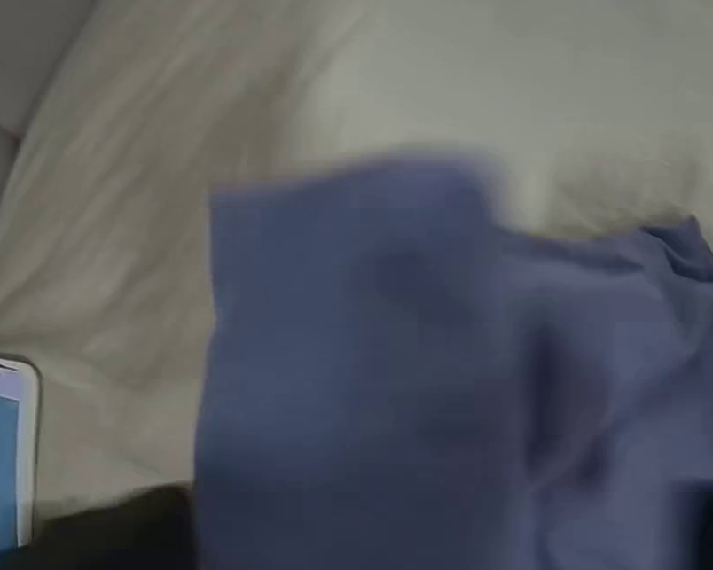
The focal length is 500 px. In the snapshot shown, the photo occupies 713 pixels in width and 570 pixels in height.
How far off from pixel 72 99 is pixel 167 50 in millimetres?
80

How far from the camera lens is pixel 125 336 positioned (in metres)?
0.24

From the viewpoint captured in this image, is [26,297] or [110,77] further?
[110,77]

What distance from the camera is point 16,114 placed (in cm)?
30.0

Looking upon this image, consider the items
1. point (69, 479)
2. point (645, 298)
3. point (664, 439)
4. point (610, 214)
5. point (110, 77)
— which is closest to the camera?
point (664, 439)

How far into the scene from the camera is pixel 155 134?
271mm

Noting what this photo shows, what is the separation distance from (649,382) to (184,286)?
20.6cm

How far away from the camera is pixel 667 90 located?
0.20 meters

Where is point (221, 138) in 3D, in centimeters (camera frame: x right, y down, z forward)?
(-7.3, -7.6, 25.6)

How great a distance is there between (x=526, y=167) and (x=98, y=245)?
0.23 m

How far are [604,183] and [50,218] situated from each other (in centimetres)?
30.7

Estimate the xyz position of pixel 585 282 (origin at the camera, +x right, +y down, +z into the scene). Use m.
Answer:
(0.089, -0.001, 0.182)

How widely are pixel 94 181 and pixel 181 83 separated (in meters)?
0.08

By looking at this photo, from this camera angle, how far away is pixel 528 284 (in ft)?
0.62

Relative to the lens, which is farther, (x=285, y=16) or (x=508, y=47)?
(x=285, y=16)

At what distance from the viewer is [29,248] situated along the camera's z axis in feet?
0.91

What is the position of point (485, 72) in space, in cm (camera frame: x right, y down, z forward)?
(6.1, -10.5, 22.7)

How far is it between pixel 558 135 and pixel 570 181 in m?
0.02

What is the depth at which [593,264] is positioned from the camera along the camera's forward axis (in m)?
0.18

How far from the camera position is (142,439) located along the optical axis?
22.1 cm

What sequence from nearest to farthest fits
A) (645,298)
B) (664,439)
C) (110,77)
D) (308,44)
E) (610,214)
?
(664,439) → (645,298) → (610,214) → (308,44) → (110,77)

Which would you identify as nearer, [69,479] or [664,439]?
[664,439]

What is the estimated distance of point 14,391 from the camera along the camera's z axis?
240 millimetres
